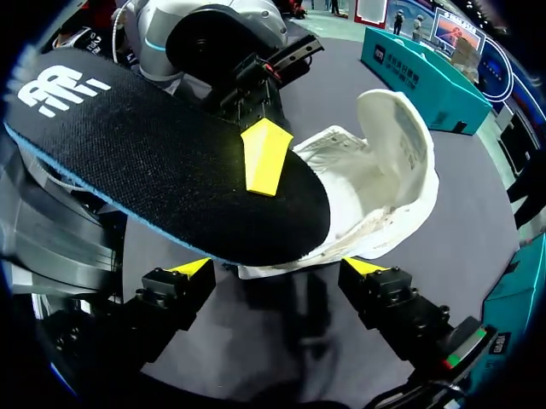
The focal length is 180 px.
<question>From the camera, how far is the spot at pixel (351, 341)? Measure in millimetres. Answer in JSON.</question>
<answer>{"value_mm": 143}</answer>
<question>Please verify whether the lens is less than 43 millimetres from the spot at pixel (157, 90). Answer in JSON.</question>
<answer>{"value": false}</answer>
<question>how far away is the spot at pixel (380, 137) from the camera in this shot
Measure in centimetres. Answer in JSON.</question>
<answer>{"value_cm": 11.0}</answer>
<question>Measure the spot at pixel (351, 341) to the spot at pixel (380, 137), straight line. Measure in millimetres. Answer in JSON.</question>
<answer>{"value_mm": 212}</answer>
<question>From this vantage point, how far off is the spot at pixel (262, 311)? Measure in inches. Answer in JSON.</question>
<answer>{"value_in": 6.7}</answer>
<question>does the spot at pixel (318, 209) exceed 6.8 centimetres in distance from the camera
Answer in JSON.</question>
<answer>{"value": true}</answer>
